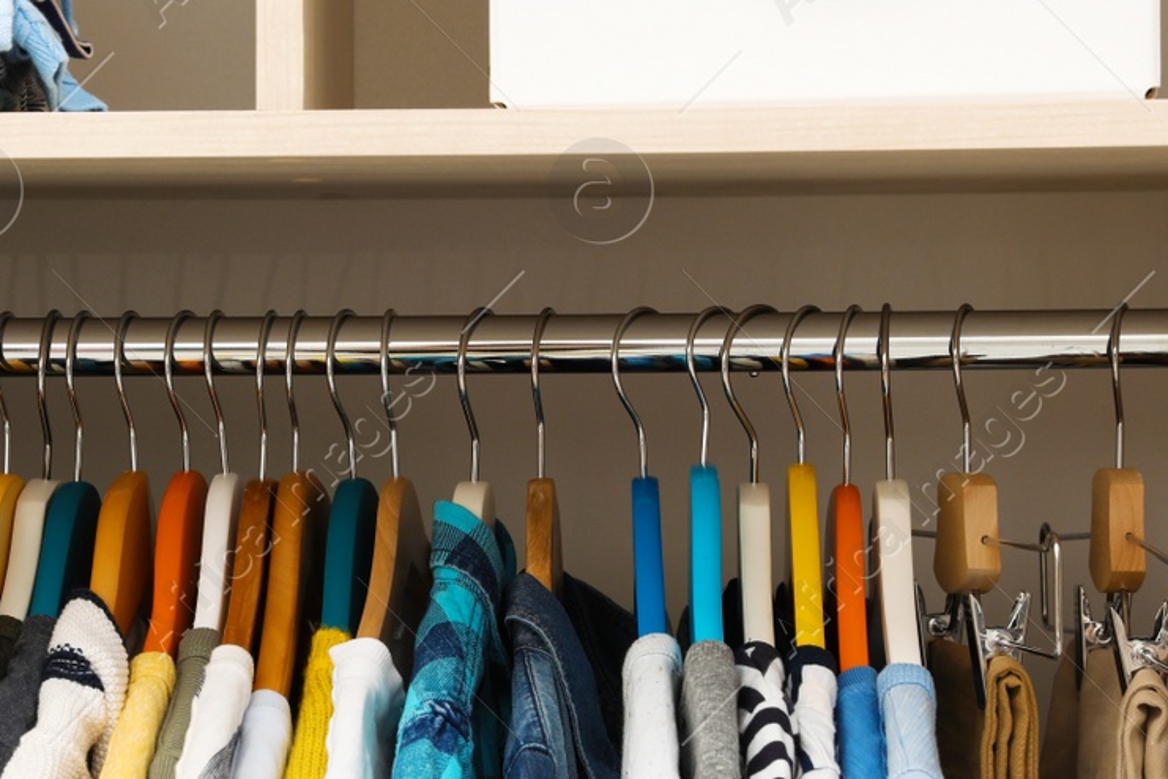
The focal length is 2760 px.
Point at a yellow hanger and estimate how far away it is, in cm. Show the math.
Pixel: (803, 514)
Edge pixels: (796, 313), (810, 645)
Span in pixels = sqrt((810 - 796)^2 + (645 - 313)^2) = 332 px
True span ≈ 15.2 cm
Depth = focal length * true span / span in pixels = 2760 * 15.2 / 332 = 126.4 cm
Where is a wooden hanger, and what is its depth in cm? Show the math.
Pixel: (894, 529)
Edge pixels: (881, 305), (902, 663)
Span in pixels = sqrt((902 - 881)^2 + (663 - 305)^2) = 359 px
True span ≈ 16.2 cm
Depth = focal length * true span / span in pixels = 2760 * 16.2 / 359 = 124.5 cm
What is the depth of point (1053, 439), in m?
1.504
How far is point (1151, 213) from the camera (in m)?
1.495
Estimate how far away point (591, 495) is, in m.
1.544
